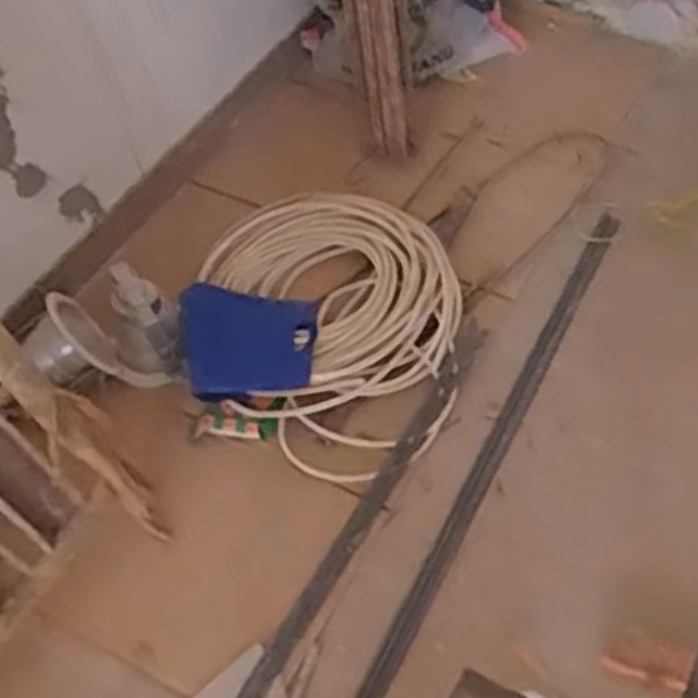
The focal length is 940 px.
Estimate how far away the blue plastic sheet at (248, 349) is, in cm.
151.7
